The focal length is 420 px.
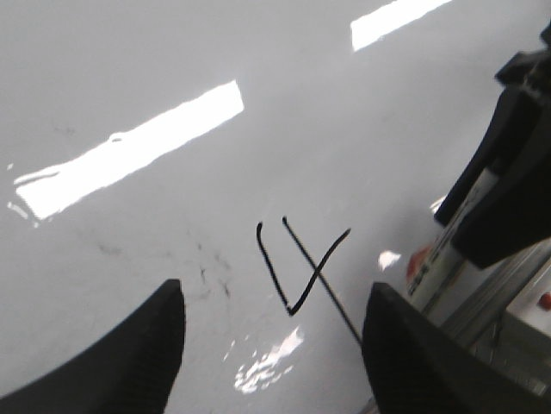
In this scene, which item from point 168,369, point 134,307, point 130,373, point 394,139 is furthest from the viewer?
point 394,139

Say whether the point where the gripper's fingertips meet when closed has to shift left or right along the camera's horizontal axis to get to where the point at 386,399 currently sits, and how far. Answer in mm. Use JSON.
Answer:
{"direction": "right", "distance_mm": 25}

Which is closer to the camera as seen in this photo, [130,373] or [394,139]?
[130,373]

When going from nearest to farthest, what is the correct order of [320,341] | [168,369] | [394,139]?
[168,369], [320,341], [394,139]

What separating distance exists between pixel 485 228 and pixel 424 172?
122mm

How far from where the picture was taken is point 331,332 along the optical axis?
0.24 metres

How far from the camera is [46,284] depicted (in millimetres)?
207

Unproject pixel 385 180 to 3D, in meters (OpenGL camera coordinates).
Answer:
(0.075, 0.006, -0.293)

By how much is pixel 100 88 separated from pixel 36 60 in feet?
0.12

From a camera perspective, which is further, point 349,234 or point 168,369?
point 349,234

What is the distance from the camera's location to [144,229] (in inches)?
9.09

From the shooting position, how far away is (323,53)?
31.6 centimetres

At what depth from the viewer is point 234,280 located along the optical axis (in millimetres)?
236

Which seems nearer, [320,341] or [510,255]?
[510,255]

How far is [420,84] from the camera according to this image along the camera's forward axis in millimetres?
336

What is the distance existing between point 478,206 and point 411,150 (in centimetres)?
12.3

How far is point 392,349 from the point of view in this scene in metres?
0.09

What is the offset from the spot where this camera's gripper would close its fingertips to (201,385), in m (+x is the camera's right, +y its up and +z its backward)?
(-0.036, -0.064, -0.096)

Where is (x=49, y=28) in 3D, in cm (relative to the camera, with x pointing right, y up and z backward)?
(-13.4, 9.5, -25.4)

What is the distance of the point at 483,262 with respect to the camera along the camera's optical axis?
197 millimetres

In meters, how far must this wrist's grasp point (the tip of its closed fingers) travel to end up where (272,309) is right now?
0.12

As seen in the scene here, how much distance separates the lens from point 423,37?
35.6 cm

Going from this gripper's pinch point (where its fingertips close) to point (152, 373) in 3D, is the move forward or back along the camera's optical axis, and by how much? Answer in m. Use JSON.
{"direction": "back", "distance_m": 0.031}

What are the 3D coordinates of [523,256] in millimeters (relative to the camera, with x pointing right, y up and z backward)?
(176, -48, -306)

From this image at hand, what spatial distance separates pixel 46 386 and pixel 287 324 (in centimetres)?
18.1

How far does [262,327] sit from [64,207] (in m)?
0.12
